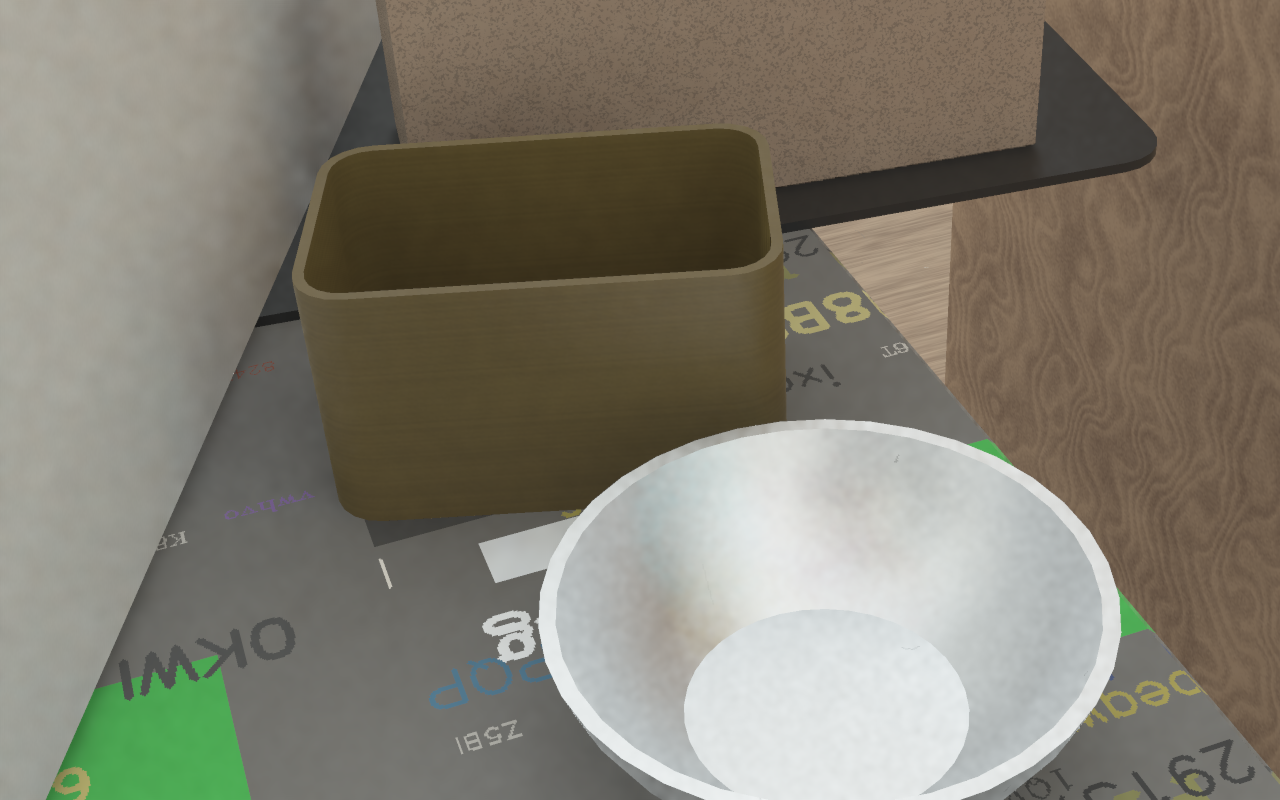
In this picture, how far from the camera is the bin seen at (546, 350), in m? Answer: 0.365 metres.
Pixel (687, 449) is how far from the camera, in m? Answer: 0.353 metres.
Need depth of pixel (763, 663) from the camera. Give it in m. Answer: 0.344 metres.
